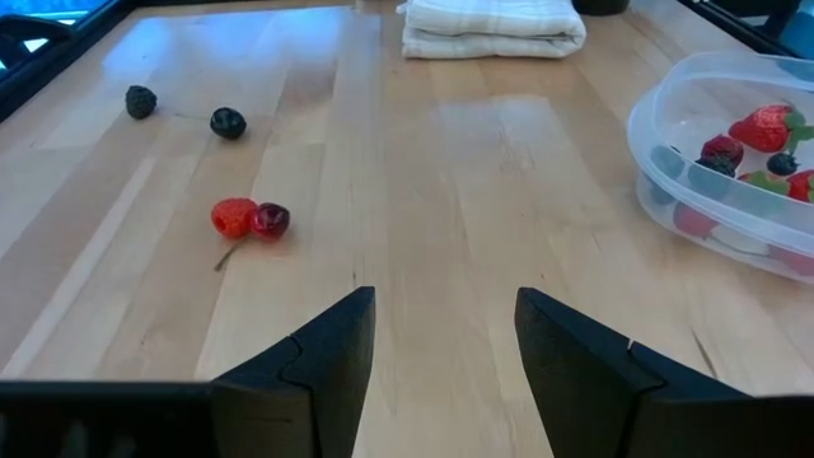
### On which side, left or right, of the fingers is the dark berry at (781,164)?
right

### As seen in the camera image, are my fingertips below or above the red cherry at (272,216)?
below

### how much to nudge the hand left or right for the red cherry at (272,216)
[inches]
3.6 in to the left

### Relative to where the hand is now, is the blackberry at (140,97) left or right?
left

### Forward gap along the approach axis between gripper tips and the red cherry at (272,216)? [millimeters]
131 mm

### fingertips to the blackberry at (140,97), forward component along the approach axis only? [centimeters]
26.4 cm

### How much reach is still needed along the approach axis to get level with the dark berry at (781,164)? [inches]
6.4 in

